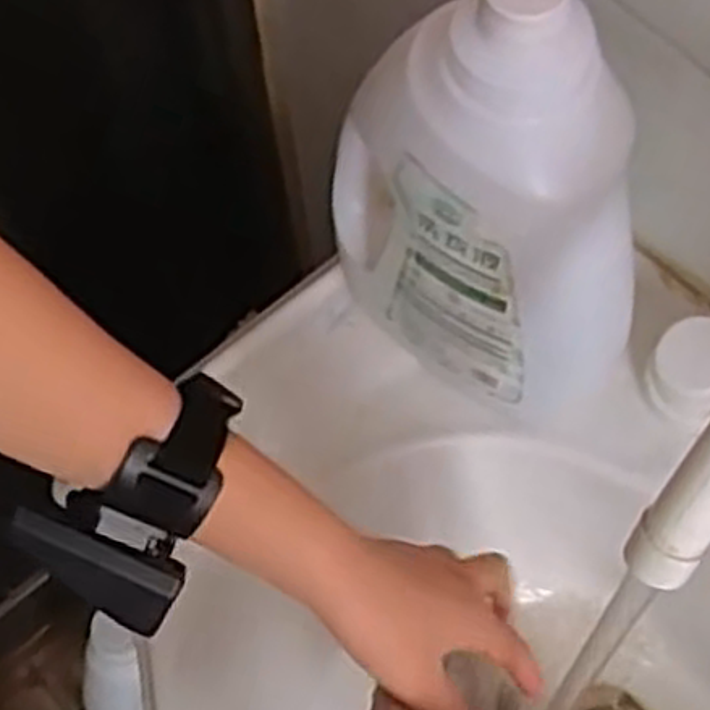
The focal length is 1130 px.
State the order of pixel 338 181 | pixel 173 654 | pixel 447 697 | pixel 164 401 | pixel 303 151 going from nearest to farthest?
pixel 164 401 < pixel 447 697 < pixel 173 654 < pixel 338 181 < pixel 303 151

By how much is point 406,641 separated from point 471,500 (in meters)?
0.211

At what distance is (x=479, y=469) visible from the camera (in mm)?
639

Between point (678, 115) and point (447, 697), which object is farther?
point (678, 115)

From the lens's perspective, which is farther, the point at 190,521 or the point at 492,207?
the point at 492,207

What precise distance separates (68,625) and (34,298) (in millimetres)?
1001

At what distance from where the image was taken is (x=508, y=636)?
503 mm

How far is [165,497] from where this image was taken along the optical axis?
0.408 meters

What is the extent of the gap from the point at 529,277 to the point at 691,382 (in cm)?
13.6

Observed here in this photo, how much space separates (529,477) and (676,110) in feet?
0.687

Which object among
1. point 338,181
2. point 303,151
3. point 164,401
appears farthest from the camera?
point 303,151

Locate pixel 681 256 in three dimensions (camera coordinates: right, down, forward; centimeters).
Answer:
(18.7, -5.5, 64.5)

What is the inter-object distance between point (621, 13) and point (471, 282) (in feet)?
0.523

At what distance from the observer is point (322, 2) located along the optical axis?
0.830 meters

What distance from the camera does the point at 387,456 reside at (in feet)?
2.103

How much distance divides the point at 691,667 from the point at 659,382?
0.183 m

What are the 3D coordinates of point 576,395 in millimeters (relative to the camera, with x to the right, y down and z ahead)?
(123, 23, 621)

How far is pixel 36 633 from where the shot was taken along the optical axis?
50.69 inches

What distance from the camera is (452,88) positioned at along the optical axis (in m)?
0.447

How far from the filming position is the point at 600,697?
669 millimetres

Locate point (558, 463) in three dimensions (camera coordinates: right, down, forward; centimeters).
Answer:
(11.4, 6.1, 62.3)

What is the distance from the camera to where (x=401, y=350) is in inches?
25.96

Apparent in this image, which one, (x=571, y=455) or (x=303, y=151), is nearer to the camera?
(x=571, y=455)
